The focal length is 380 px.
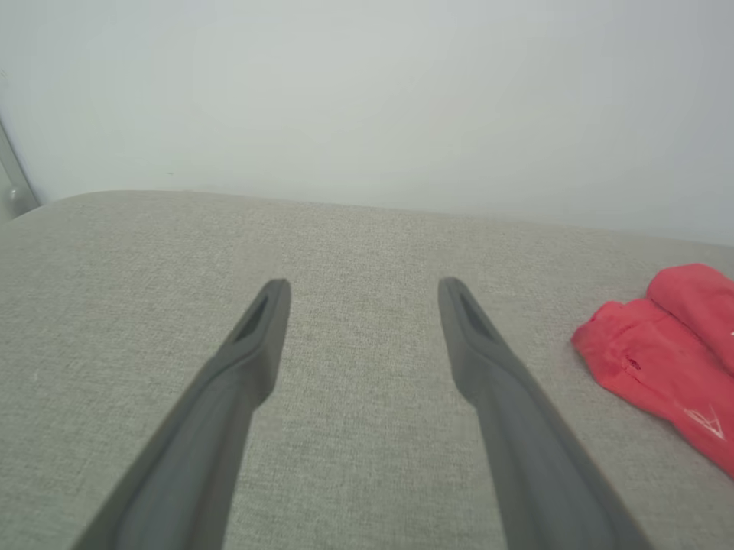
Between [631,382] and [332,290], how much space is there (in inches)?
7.62

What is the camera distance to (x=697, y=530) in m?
0.155

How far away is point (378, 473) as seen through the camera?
0.567ft

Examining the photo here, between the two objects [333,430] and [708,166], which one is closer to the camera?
[333,430]

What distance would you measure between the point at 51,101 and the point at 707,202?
3.433 ft

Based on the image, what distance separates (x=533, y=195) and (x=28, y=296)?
1.995ft

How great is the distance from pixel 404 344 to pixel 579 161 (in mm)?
474

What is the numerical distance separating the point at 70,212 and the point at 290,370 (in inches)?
12.74

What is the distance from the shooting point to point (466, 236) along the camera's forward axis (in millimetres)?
358

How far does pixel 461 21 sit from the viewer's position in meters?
0.456

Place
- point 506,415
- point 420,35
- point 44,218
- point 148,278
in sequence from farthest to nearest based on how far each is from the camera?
point 420,35 > point 44,218 > point 148,278 > point 506,415

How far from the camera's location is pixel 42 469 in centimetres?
16.9

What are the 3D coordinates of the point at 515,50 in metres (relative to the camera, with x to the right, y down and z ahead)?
(0.193, -0.292, 0.468)

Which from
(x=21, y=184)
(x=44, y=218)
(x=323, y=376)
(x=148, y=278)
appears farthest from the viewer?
(x=21, y=184)

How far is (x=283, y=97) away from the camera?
0.537 metres

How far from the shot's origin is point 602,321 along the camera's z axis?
225mm

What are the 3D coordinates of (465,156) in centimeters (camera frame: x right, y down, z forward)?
(14.8, -17.9, 55.5)

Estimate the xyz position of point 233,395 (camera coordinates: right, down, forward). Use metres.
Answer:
(-0.025, 0.023, 0.073)

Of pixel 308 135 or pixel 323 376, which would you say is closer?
pixel 323 376

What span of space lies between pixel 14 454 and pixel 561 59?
62.9cm

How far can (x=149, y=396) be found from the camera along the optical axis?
20.0 centimetres

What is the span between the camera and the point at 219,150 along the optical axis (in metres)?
0.599

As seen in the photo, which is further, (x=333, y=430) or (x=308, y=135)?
(x=308, y=135)
